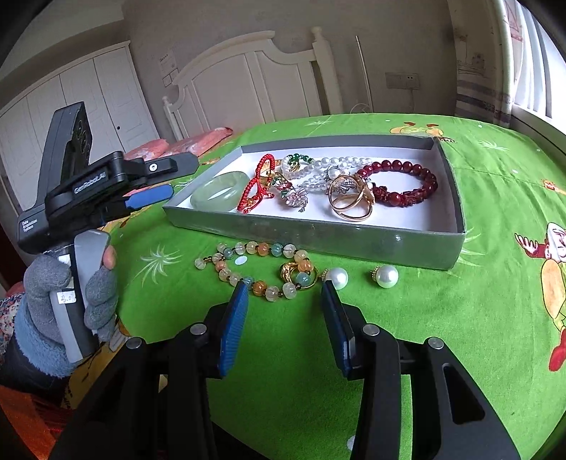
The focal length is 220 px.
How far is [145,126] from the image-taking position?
1824mm

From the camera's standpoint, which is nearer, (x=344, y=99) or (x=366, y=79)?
(x=366, y=79)

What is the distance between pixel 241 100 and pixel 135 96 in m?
1.428

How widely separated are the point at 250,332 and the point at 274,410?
5.0 centimetres

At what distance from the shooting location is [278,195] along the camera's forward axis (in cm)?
23.1

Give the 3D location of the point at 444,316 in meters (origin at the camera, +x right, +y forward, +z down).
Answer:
(0.087, 0.089, 0.046)

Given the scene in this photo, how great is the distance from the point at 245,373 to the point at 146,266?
0.562 ft

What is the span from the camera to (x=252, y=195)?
242mm

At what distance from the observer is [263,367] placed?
0.100 m

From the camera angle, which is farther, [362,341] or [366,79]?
[366,79]

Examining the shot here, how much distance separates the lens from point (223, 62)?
1.109m

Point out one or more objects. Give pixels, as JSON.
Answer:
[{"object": "gold ring", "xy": [296, 271]}, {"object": "green bedspread", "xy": [480, 319]}]

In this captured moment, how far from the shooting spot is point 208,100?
54.42 inches

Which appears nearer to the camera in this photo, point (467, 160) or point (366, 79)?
point (467, 160)

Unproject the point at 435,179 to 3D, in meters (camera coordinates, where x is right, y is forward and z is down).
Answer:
(0.138, 0.163, -0.047)

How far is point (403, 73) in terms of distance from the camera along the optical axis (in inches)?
29.96

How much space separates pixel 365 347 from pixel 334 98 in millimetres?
1221

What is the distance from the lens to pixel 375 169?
210 millimetres
